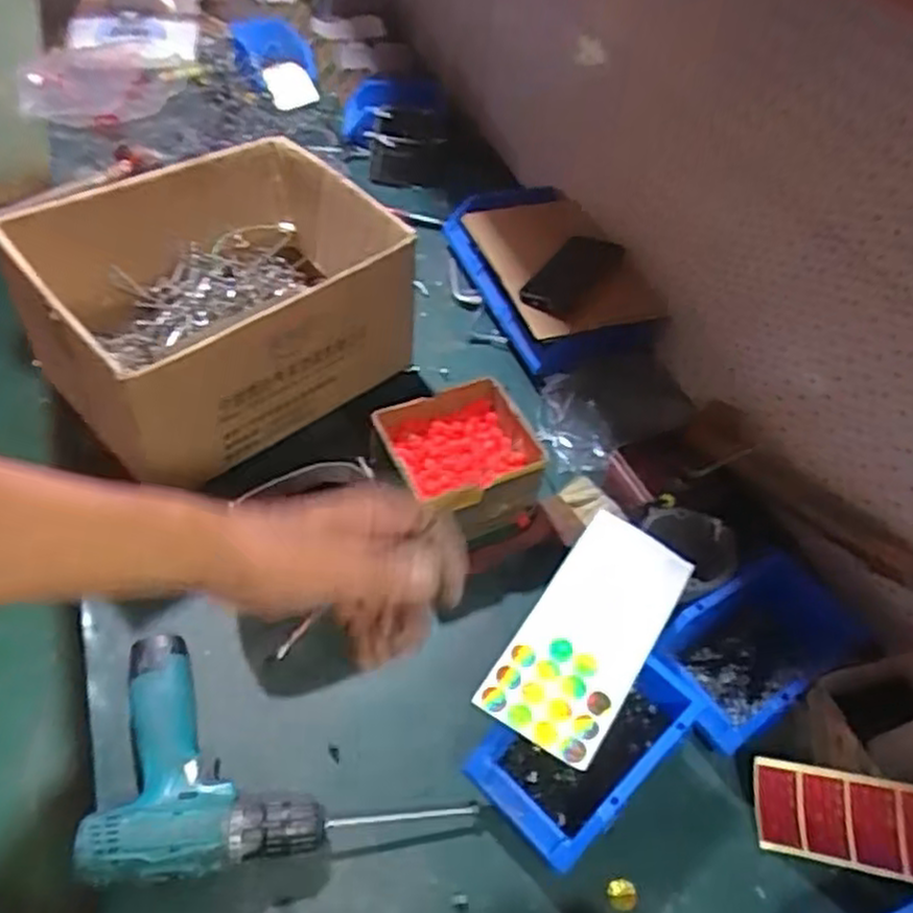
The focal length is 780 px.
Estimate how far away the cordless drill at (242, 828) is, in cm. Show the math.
Opposite edges: (92, 813), (478, 813)
True size ≈ 32.8 cm
Size in the image = 478 - 92 = 386 px
Distance = focal length × true size / size in the image = 780 × 32.8 / 386 = 66.3 cm
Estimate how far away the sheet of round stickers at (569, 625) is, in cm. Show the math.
Opposite edges: (651, 535), (524, 738)
True size ≈ 21.7 cm
Size in the image = √((651 - 524)² + (738 - 535)²) = 239 px
Distance = focal length × true size / size in the image = 780 × 21.7 / 239 = 70.8 cm
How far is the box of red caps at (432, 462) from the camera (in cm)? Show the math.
Opposite edges: (371, 459), (545, 459)
True size ≈ 19.0 cm
Size in the image = 545 - 371 = 174 px
Distance = focal length × true size / size in the image = 780 × 19.0 / 174 = 85.2 cm
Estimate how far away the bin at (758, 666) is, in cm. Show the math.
Opposite edges: (695, 724), (847, 608)
True size ≈ 18.2 cm
Size in the image = √((847 - 695)² + (724 - 608)²) = 191 px
Distance = focal length × true size / size in the image = 780 × 18.2 / 191 = 74.3 cm
